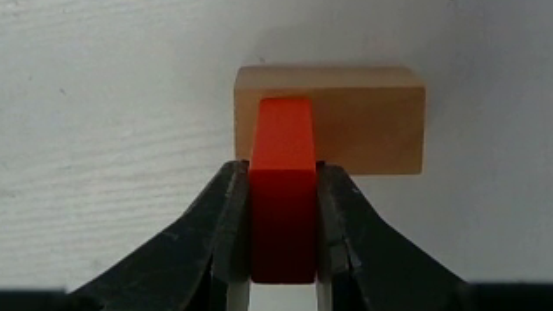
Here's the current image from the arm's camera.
Prompt: In which direction, leftward or rightward from the camera, would a sideways sweep of the tan block at (x=367, y=107) bring it into contact with the small red block at (x=281, y=165)?
Response: Leftward

Prompt: If a bug swapped left and right in a detector, which object would it wrongly call the left one, the small red block at (x=281, y=165) or the tan block at (x=367, y=107)?
Response: The tan block

